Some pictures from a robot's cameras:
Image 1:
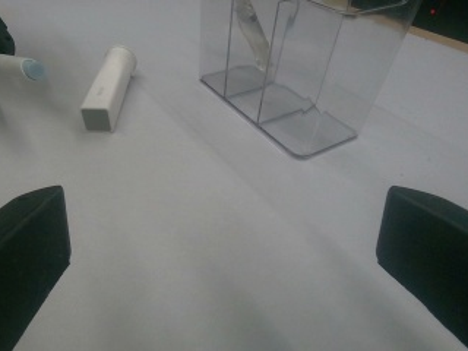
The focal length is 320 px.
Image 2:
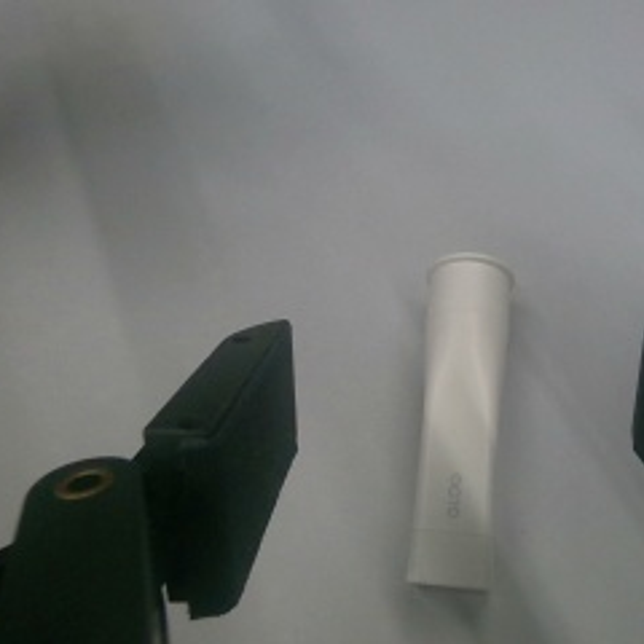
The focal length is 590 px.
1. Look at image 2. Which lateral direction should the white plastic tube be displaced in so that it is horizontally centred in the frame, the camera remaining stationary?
left
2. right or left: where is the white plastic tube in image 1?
left
